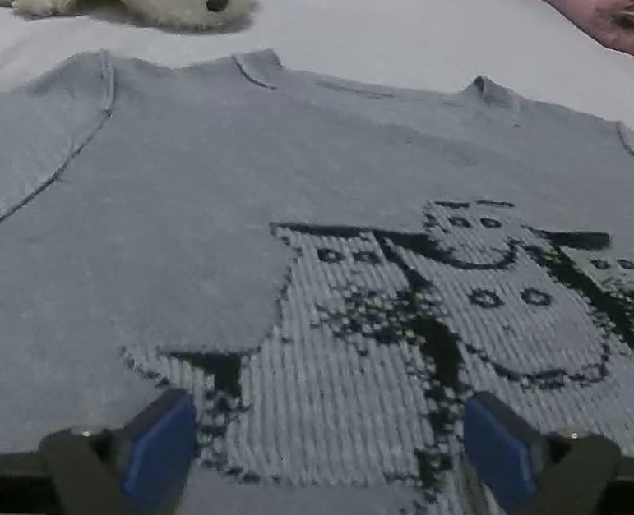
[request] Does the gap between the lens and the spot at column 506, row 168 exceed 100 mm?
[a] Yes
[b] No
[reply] a
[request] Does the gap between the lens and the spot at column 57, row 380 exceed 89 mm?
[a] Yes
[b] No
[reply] a
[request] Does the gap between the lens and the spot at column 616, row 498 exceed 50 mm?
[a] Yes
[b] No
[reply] a
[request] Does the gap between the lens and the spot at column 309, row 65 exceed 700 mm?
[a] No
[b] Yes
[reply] a
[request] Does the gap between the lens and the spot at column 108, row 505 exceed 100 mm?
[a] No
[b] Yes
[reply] a
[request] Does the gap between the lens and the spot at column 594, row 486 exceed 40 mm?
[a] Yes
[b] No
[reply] a
